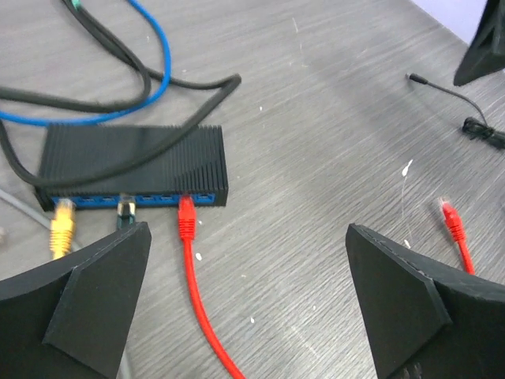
If the robot shifts sideways to the camera's right, does it go away from or toward the yellow plug at <62, 227>?
(1) toward (2) away from
(2)
Pulling the red plug at <452, 219> to centre it in the picture: is the trailing edge its left or right side?
(1) right (2) left
(1)
A curtain drawn sideways across the camera's view hides the red plug at <452, 219> sooner than the yellow plug at <62, 227>. Was it drawn from the right or left?
(1) right (2) left
(1)
